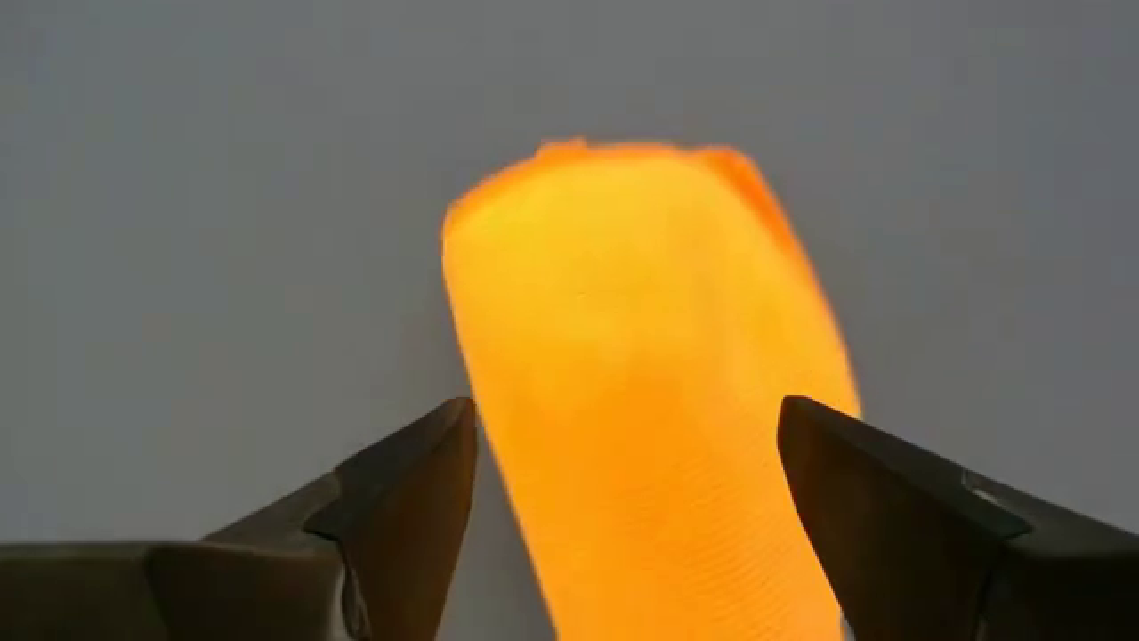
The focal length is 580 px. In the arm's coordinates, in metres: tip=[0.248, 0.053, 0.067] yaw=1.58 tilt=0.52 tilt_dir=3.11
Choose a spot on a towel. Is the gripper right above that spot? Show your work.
Towel: at (650, 374)
Going straight down, the gripper lands at: (615, 428)
Gap right in the picture ~ 0.008 m
Gap up in the picture ~ 0.013 m
Picture right, in the arm's axes = (cos(yaw), sin(yaw)) = (cos(1.58), sin(1.58)) = (-0.009, 1.000)
Picture up, in the arm's axes = (-sin(yaw), cos(yaw)) = (-1.000, -0.009)
Move = gap right * picture right + gap up * picture up = 0.008 * (-0.009, 1.000) + 0.013 * (-1.000, -0.009) = (-0.013, 0.008) m
New position = tip + move = (0.248, 0.053) + (-0.013, 0.008) = (0.235, 0.061) m
Length of the move = sqrt((-0.013)**2 + 0.008**2) = 0.015 m
Lined up (within 0.02 m)? 0.015 < 0.02, so yes
